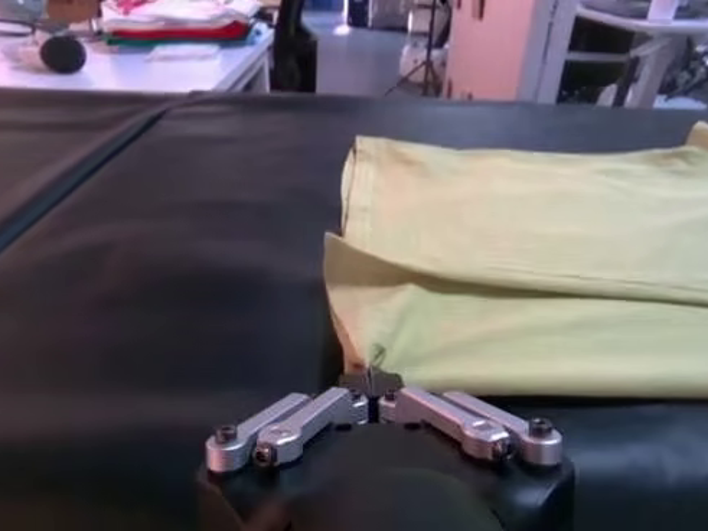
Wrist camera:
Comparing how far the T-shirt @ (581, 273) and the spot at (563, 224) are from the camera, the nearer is the T-shirt @ (581, 273).
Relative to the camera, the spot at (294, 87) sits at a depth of 188.6 cm.
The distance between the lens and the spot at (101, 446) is 20.4 cm.
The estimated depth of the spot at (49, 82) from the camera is 70.3 cm.
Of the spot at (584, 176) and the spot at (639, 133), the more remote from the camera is the spot at (639, 133).
